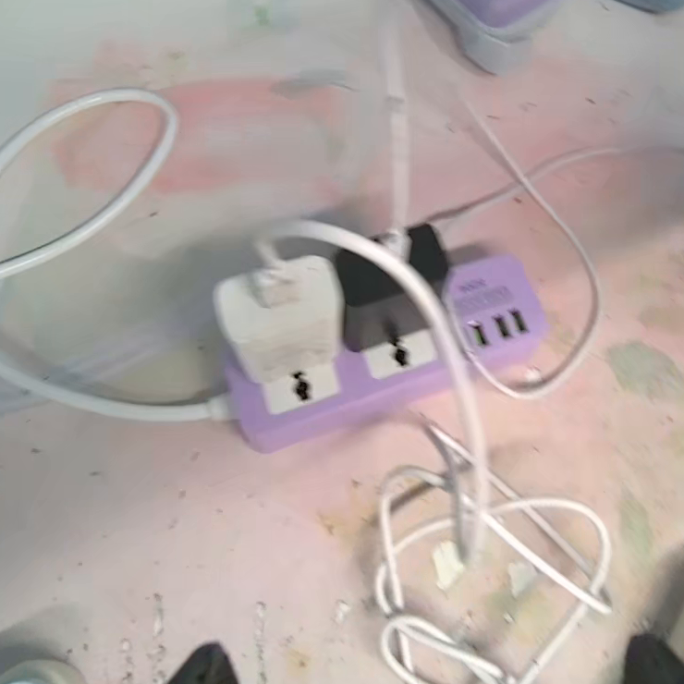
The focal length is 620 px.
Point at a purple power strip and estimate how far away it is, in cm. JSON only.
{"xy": [488, 292], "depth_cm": 32.0}
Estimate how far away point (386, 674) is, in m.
0.28
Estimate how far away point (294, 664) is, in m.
0.27
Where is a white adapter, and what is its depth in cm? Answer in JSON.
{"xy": [278, 308], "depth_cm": 24.6}
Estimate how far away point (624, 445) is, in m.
0.33
